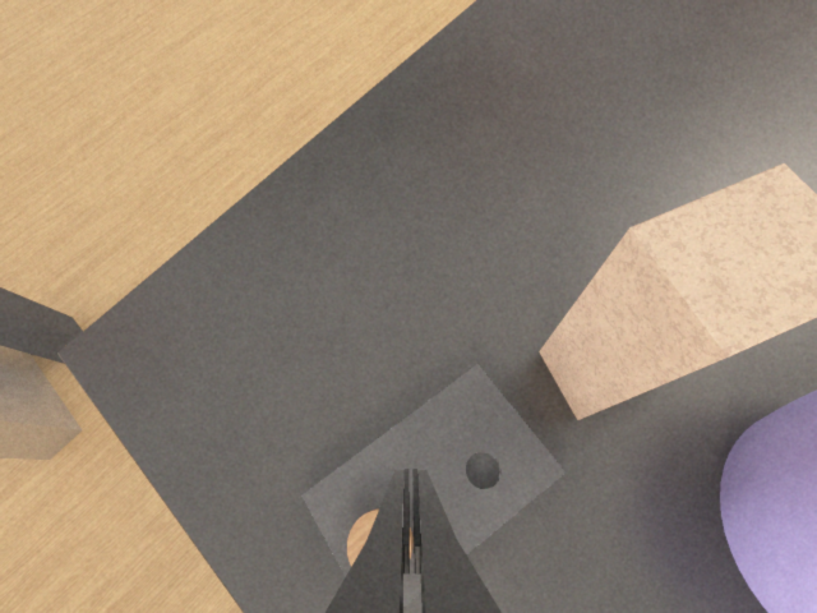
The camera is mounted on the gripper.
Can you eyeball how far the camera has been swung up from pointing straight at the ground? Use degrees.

About 23 deg.

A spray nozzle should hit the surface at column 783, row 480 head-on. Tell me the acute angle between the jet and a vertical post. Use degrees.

About 85 deg.

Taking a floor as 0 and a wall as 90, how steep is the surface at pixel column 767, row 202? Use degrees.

About 0 deg.

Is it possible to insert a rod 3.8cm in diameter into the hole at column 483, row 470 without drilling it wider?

No.

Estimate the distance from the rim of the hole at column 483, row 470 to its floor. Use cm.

About 1.0cm.

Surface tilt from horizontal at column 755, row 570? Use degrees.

About 80 deg.

